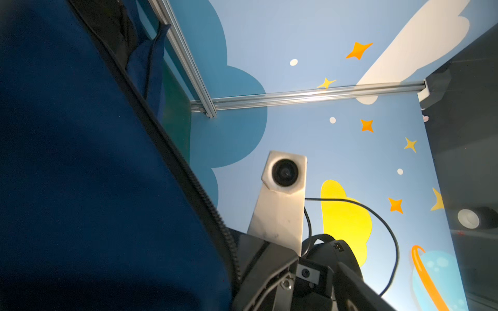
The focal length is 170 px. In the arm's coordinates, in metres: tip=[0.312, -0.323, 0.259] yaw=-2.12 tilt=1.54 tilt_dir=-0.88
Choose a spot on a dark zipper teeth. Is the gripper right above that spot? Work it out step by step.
Dark zipper teeth: pixel (237, 268)
Going straight down, the gripper lands at: (243, 272)
Error right in the image ≈ -0.022 m
Error up in the image ≈ -0.005 m, after correcting for the viewing angle (in raw pixels, the point is above the landing spot)
Image right, in the arm's axes = (cos(yaw), sin(yaw)) = (cos(-2.12), sin(-2.12)) = (-0.522, -0.853)
Image up, in the arm's axes = (-sin(yaw), cos(yaw)) = (0.853, -0.522)
Move = error right · image right + error up · image up = -0.022 · (-0.522, -0.853) + (-0.005) · (0.853, -0.522) = (0.007, 0.021) m
New position = tip + move = (0.312, -0.323) + (0.007, 0.021) = (0.319, -0.302) m
Length of the move = √(0.007² + 0.021²) = 0.022 m
Lined up (within 0.02 m)? 0.022 ≥ 0.02, so no
